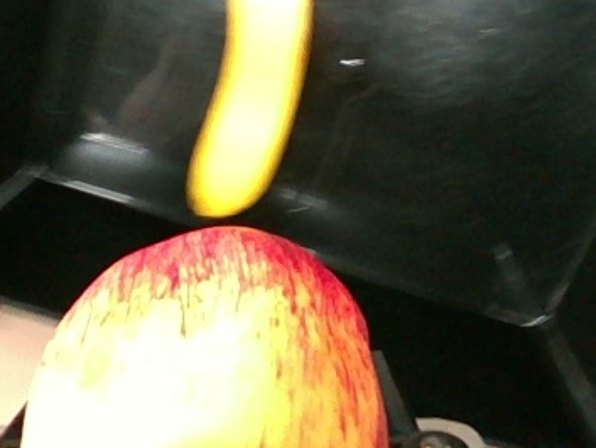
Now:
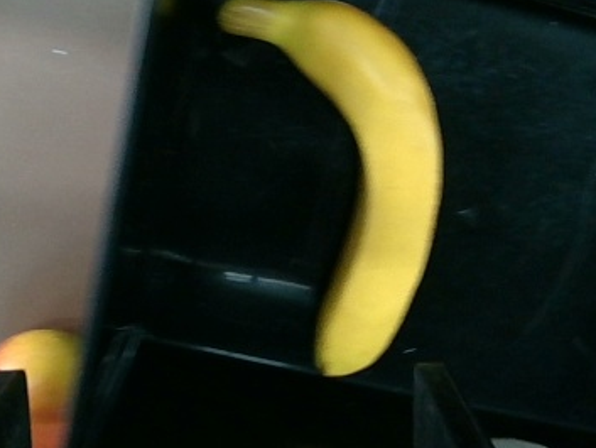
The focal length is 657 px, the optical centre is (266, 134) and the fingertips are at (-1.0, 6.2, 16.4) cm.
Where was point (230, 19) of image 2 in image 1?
out of view
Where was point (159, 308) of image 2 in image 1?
[56, 148]
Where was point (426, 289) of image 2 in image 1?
[313, 142]
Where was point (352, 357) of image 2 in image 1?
[219, 193]
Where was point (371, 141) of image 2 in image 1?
out of view
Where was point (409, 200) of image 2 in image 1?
[271, 25]
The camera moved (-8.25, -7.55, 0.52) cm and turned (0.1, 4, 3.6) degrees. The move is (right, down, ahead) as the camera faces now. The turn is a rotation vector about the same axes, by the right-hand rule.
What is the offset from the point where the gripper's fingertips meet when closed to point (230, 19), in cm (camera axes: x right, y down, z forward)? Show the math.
Match in image 1: out of view, so can't triangulate
Depth by eye: about 28.1 cm
Right of the camera = (x - centre x) * depth / focal length = (230 - 266) * 28.1 / 657 = -1.5 cm
Down from the camera = (y - centre y) * depth / focal length = (19 - 134) * 28.1 / 657 = -4.9 cm
Offset = (right, down, depth) - fingertips = (-1.5, -4.9, 28.1) - (-1.0, 6.2, 16.4) = (-0.5, -11.1, 11.7) cm
Between the fingers? no
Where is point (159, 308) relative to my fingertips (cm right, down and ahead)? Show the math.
Match in image 1: (56, 148)
Lens distortion: small
Without the rotation = (56, 148) rotated by (-0.1, -4, -3.6) degrees = (6, 164)
Parallax in x = 6 - 159 = -153 px
Pixels from centre = 6 - 266 = -260 px
Depth = (focal length * move right - pixels from centre * move ahead) / parallax = (657 * (-8.25) - (-260) * 0.52) / (-153) = (-5420.25 - (-135.2)) / (-153) = -5285.05 / (-153) = 34.5 cm
Right of the camera = (x - centre x) * depth / focal length = (159 - 266) * 34.5 / 657 = -5.6 cm
Down from the camera = (y - centre y) * depth / focal length = (308 - 134) * 34.5 / 657 = 9.1 cm
Offset = (right, down, depth) - fingertips = (-5.6, 9.1, 34.5) - (-1.0, 6.2, 16.4) = (-4.6, 2.9, 18.1) cm
Between the fingers? no
